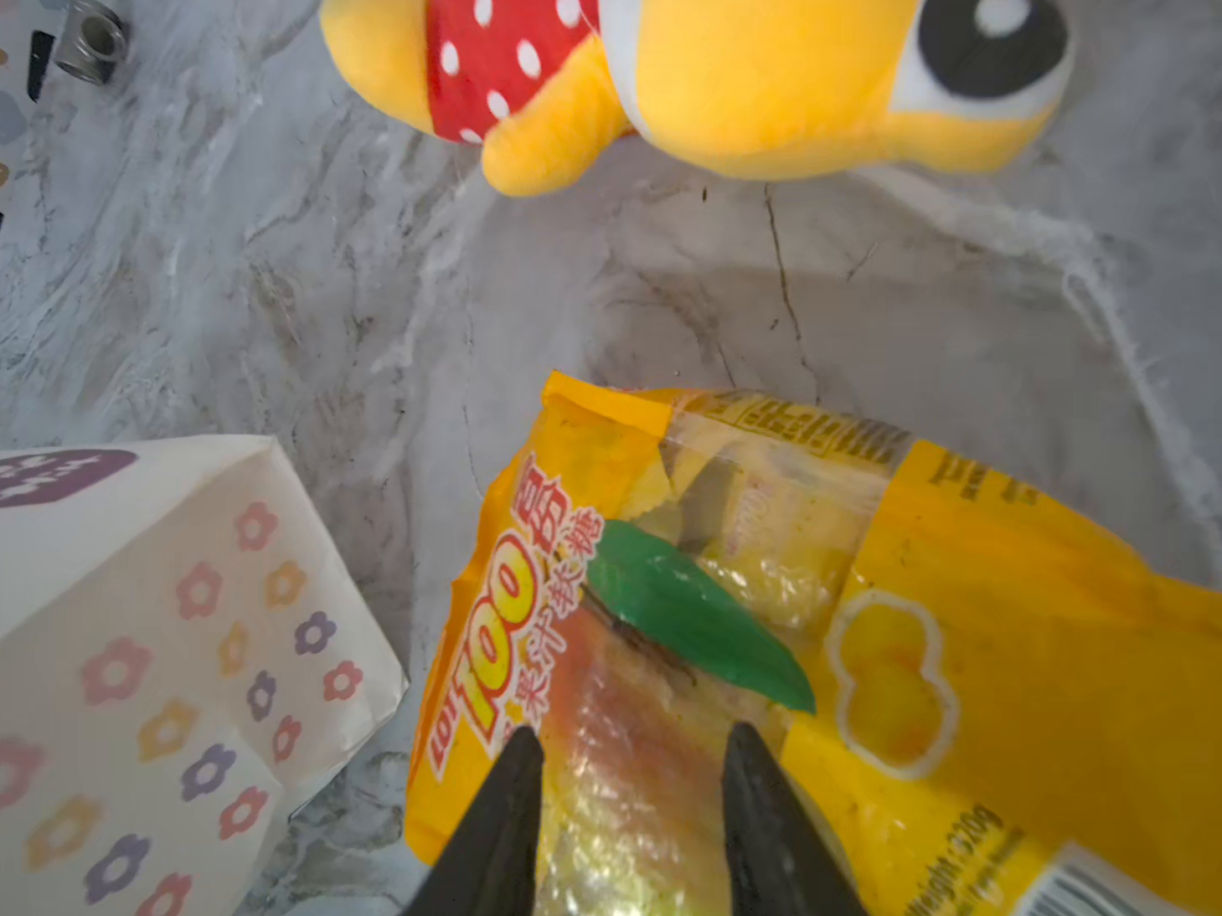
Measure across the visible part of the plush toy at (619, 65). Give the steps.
Physical span ≈ 19.9 cm
Edge pixels: (337, 65), (1069, 65)
Span in pixels = 1069 − 337 = 732 px
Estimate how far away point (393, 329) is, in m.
0.25
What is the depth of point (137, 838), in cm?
14.6
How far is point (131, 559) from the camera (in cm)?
13.9
